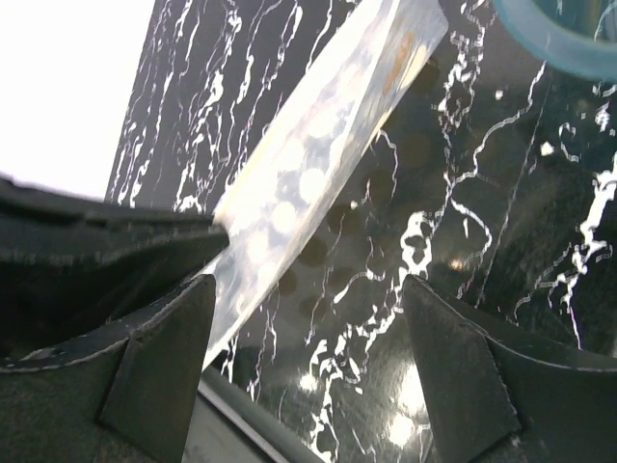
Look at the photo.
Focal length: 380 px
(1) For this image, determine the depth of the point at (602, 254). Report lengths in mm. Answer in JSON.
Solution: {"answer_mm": 200}
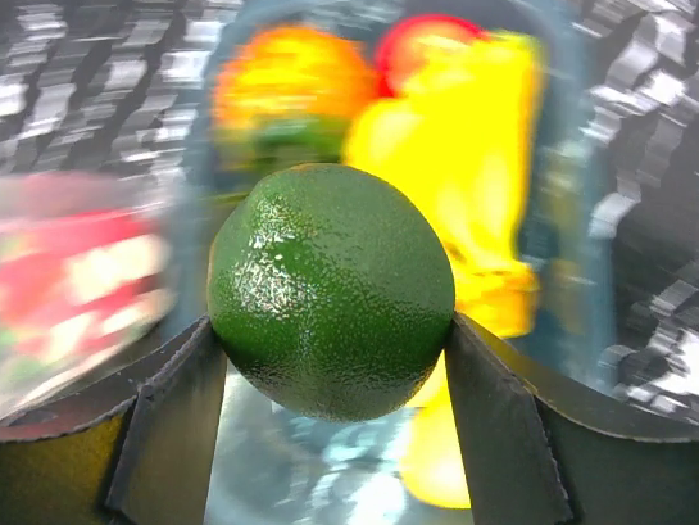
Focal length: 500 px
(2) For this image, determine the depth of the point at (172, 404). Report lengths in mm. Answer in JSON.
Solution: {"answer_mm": 96}
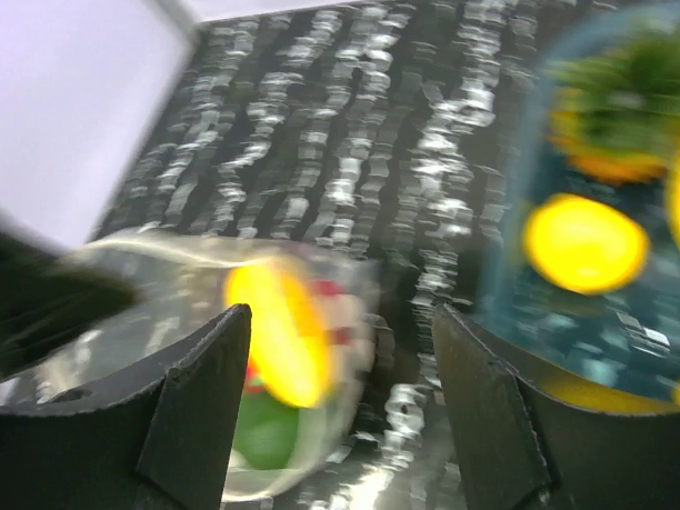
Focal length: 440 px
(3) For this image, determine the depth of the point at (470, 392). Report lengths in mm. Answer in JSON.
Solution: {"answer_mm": 107}
